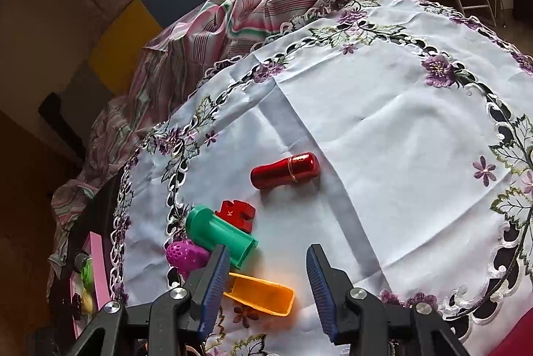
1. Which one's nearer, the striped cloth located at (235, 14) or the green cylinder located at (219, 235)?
The green cylinder sits closer.
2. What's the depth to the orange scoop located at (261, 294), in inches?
That's 7.2 in.
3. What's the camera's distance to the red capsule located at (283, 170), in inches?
It's about 8.9 in away.
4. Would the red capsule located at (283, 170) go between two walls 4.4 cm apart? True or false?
True
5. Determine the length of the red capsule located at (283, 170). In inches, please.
That's around 3.0 in.
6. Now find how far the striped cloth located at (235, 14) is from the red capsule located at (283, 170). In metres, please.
My estimate is 0.429 m.
